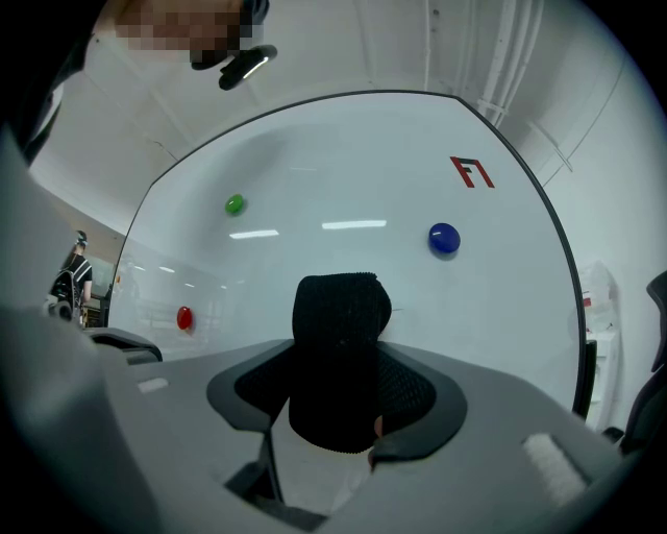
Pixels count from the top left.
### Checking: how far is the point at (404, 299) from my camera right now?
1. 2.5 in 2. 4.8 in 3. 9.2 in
2

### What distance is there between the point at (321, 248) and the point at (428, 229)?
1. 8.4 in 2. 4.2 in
2

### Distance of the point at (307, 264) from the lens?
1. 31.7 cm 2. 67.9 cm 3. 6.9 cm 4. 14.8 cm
4

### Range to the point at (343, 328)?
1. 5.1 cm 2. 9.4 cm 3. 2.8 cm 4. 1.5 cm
2

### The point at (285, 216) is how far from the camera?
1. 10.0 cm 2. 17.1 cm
2

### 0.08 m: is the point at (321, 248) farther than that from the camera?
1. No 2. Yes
2

